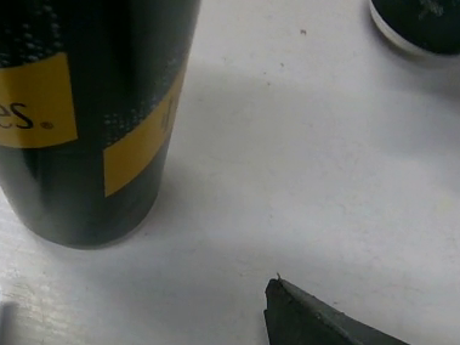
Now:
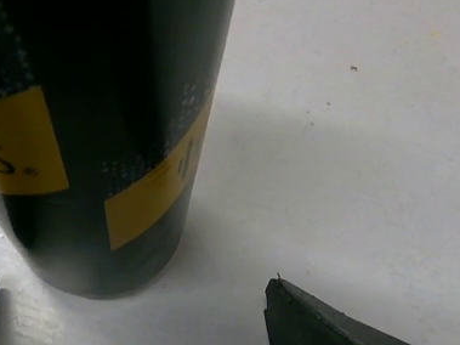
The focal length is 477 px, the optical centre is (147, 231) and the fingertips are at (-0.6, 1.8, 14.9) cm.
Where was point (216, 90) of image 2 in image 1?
[190, 54]
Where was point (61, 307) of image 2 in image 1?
[54, 260]
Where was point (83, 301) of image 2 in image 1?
[74, 252]
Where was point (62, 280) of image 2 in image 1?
[56, 232]
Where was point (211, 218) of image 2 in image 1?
[185, 172]
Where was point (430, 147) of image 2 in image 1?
[370, 100]
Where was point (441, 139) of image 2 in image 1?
[379, 92]
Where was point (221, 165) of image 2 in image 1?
[190, 124]
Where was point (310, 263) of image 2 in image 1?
[273, 209]
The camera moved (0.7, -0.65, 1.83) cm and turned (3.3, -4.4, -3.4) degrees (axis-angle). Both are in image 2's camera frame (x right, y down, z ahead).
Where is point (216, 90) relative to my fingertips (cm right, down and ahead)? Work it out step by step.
Same point in image 1: (190, 54)
Lens distortion: too large to triangulate
Estimated depth ≈ 19.1 cm
Right of the camera = (x - centre x) × depth / focal length = (216 - 147) × 19.1 / 477 = 2.8 cm
Down from the camera = (y - centre y) × depth / focal length = (90 - 231) × 19.1 / 477 = -5.6 cm
Offset = (right, down, depth) - fingertips = (2.8, -5.6, 19.1) - (-0.6, 1.8, 14.9) = (3.4, -7.4, 4.2) cm
Between the fingers? no
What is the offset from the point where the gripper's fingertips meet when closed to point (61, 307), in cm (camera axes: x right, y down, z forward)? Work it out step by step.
Same point in image 1: (54, 260)
Lens distortion: small
Corrected for the turn = (54, 260) rotated by (-3.3, 4.4, 3.4) degrees = (89, 283)
Shift in x = 89 - 61 = 28 px
Pixels from centre = 89 - 147 = -58 px
Depth = (focal length × move right - pixels from centre × move ahead) / shift = (477 × 0.7 - (-58) × 1.83) / 28 = (333.9 - (-106.14)) / 28 = 440.04 / 28 = 15.7 cm
Right of the camera = (x - centre x) × depth / focal length = (61 - 147) × 15.7 / 477 = -2.8 cm
Down from the camera = (y - centre y) × depth / focal length = (307 - 231) × 15.7 / 477 = 2.5 cm
Offset = (right, down, depth) - fingertips = (-2.8, 2.5, 15.7) - (-0.6, 1.8, 14.9) = (-2.2, 0.7, 0.8) cm
Between the fingers? maybe
